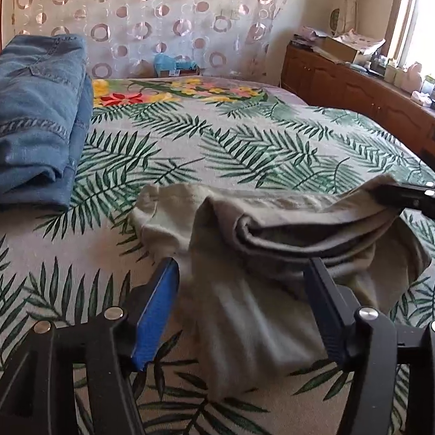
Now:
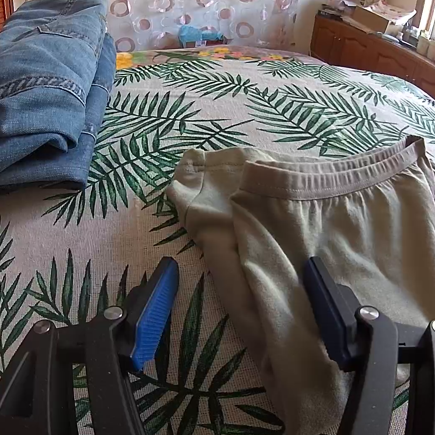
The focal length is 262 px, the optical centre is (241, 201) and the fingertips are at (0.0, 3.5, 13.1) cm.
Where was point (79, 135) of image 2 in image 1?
[64, 168]
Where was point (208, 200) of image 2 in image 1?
[158, 221]
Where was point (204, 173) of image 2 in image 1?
[157, 202]
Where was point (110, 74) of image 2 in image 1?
[88, 115]
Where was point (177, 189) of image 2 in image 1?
[136, 213]
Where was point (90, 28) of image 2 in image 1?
[73, 74]
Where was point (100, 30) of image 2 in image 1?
[81, 75]
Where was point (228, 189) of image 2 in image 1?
[175, 214]
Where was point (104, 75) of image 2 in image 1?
[83, 116]
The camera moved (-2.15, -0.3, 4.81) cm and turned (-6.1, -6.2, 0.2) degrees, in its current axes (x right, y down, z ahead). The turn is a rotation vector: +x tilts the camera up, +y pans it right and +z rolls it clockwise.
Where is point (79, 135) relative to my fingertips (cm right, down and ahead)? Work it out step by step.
Match in image 1: (64, 168)
Lens distortion: too large to triangulate
Estimated depth ≈ 14.5 cm
Right of the camera ≈ -10.7 cm
Down from the camera ≈ -4.4 cm
From the fingertips = (right, down, depth) - fingertips = (-10.7, -4.4, 14.5) - (0.0, 3.5, 13.1) = (-10.7, -7.9, 1.4) cm
Between the fingers? no
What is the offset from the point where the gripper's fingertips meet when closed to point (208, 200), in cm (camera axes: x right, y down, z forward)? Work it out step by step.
Match in image 1: (158, 221)
Lens distortion: too large to triangulate
Estimated depth ≈ 13.6 cm
Right of the camera = (x - centre x) × depth / focal length = (208 - 241) × 13.6 / 262 = -1.7 cm
Down from the camera = (y - centre y) × depth / focal length = (200 - 201) × 13.6 / 262 = -0.1 cm
From the fingertips = (right, down, depth) - fingertips = (-1.7, -0.1, 13.6) - (0.0, 3.5, 13.1) = (-1.7, -3.6, 0.5) cm
Between the fingers? no
